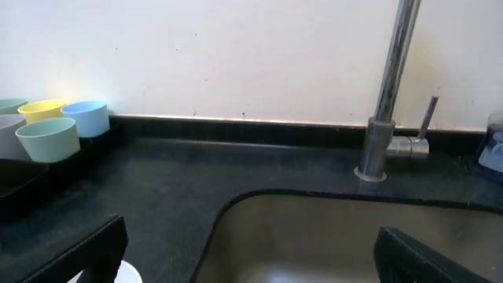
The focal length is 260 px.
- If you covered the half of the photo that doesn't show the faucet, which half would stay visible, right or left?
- right
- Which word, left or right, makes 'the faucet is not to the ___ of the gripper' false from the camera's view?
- right
